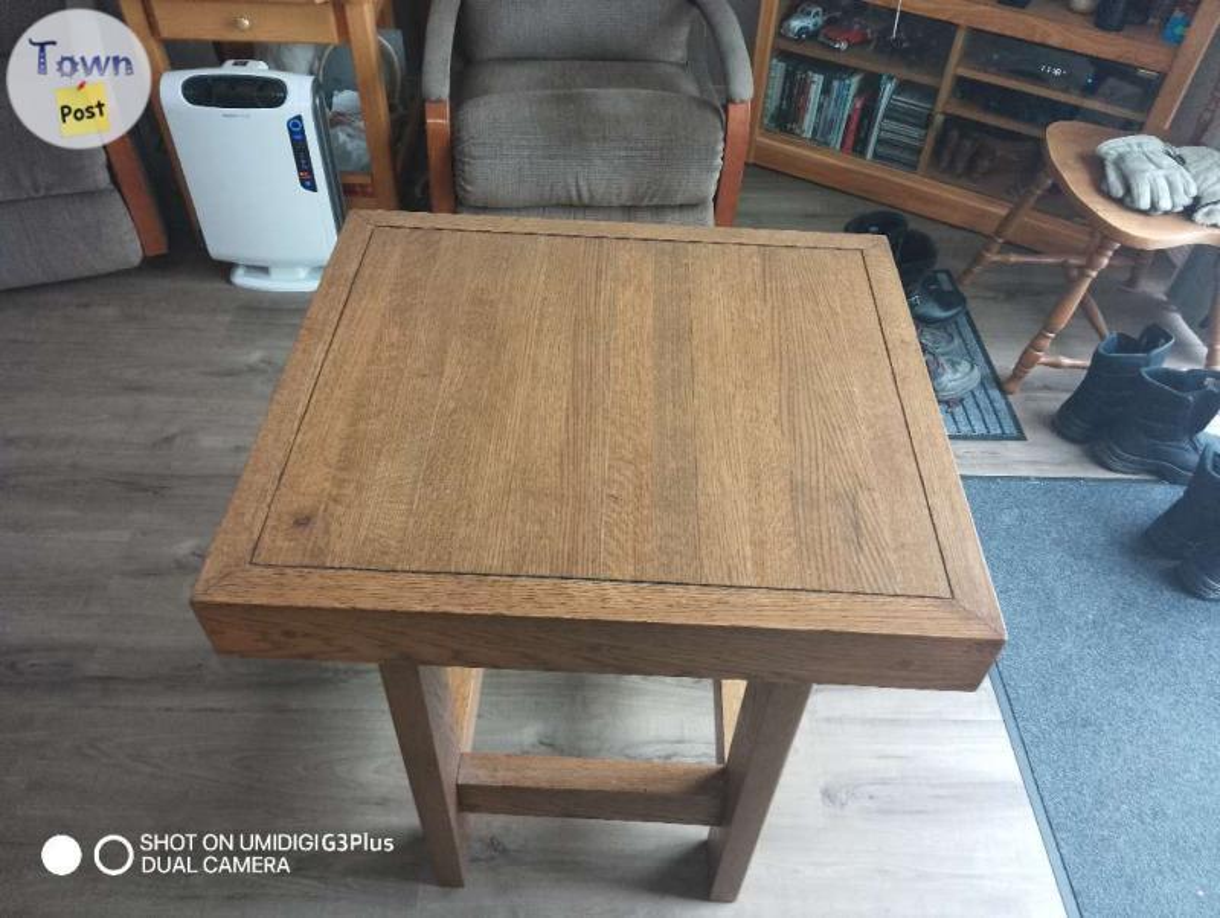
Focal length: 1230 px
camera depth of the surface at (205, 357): 2.5 metres
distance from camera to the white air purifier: 2.5 metres
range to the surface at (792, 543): 1.5 metres
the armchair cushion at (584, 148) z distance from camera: 2.4 metres
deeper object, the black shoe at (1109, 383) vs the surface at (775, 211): the surface at (775, 211)
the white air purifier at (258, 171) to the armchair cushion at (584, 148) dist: 0.7 metres
